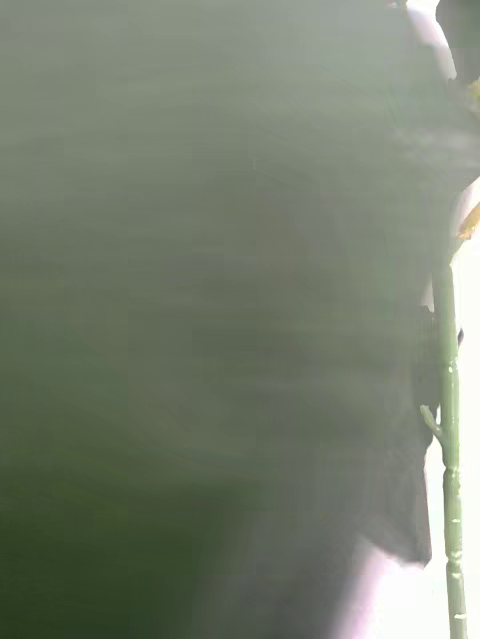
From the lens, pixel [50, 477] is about 10 centimetres away.
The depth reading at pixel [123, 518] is 10 centimetres.
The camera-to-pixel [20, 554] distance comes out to 9 centimetres.
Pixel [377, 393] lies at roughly 13 centimetres from the camera.
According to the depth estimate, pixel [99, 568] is 10 centimetres from the camera.
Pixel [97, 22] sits 12 centimetres from the camera.
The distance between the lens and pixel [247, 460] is 11 centimetres.
